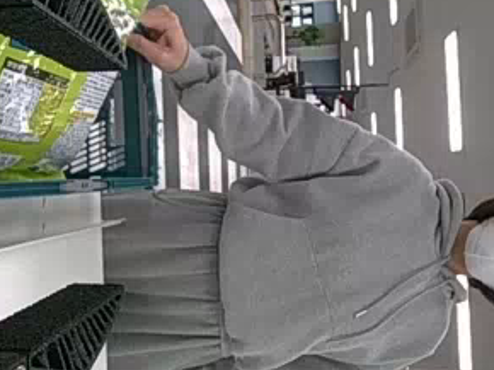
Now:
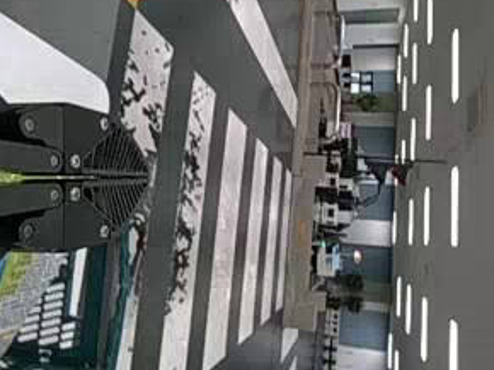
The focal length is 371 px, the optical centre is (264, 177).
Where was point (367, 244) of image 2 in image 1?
hidden
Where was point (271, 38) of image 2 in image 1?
out of view
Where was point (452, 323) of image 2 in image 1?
hidden
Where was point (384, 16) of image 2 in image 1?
out of view
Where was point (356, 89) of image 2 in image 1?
[298, 23]
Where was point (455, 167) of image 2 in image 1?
[398, 88]
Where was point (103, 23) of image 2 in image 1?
out of view
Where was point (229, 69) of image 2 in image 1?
[170, 0]
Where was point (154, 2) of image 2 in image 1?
out of view
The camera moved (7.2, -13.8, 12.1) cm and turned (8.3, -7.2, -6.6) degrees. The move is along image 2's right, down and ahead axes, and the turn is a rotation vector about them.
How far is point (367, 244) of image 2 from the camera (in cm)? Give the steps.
Same point in image 1: hidden, so can't triangulate
Estimated depth ~ 1378.5 cm
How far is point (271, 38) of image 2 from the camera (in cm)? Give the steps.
Same point in image 1: out of view, so can't triangulate
Estimated depth ~ 463.0 cm
